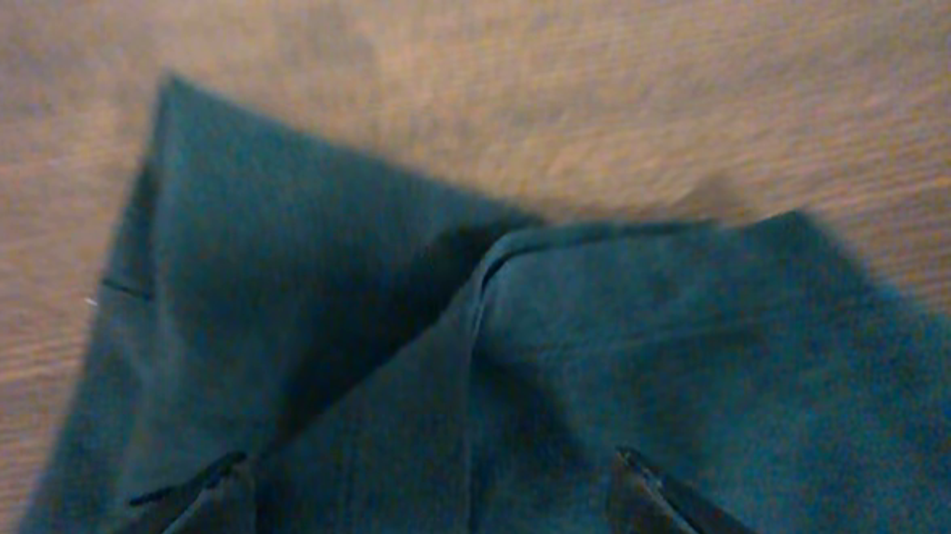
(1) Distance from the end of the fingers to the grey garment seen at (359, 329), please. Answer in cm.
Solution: 4.3 centimetres
